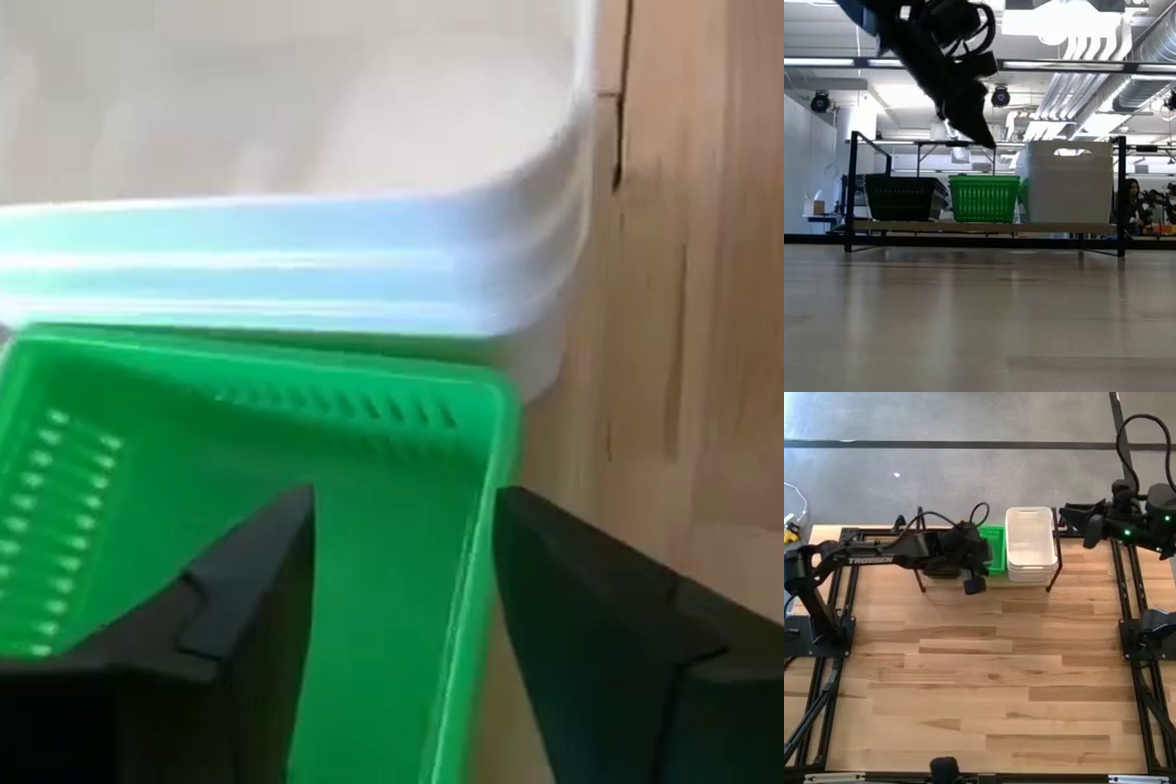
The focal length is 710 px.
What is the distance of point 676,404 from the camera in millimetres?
270

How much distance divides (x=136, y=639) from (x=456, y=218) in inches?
3.93

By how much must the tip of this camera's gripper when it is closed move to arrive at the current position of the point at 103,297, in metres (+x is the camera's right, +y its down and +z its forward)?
(-0.083, -0.046, 0.080)

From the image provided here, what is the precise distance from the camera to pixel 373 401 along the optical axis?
204 millimetres

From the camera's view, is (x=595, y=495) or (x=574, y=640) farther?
(x=595, y=495)

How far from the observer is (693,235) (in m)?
0.295

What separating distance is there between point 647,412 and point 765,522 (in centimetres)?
5.4

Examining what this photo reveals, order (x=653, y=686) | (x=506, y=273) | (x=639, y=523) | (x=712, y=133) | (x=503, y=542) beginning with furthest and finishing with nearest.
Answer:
(x=712, y=133) → (x=639, y=523) → (x=506, y=273) → (x=503, y=542) → (x=653, y=686)

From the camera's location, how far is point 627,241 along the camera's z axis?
0.302 m

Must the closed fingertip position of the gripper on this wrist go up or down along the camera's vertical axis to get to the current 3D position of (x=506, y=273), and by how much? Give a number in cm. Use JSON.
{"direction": "up", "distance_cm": 4.6}

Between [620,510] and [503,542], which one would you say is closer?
[503,542]

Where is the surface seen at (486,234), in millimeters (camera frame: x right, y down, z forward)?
(19, -31, 141)

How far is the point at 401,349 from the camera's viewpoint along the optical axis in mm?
191

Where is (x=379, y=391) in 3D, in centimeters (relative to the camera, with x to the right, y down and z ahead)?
(-0.4, 0.0, 19.5)

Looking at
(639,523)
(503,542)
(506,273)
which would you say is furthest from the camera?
(639,523)

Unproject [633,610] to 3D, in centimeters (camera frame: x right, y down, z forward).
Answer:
(2.3, 2.1, 6.8)

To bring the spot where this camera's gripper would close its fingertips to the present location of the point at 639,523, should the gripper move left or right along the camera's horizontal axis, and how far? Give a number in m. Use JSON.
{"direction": "right", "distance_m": 0.084}

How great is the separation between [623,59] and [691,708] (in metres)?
0.347

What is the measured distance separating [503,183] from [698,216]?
0.666ft

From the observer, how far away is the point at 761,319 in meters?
0.275

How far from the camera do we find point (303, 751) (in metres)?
0.218

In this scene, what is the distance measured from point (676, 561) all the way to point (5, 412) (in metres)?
0.228

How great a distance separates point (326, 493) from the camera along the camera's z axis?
9.77 inches

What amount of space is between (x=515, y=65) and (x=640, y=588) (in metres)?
0.244

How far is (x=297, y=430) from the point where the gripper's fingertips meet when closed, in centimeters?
14.0

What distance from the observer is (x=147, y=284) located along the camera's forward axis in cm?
17.7
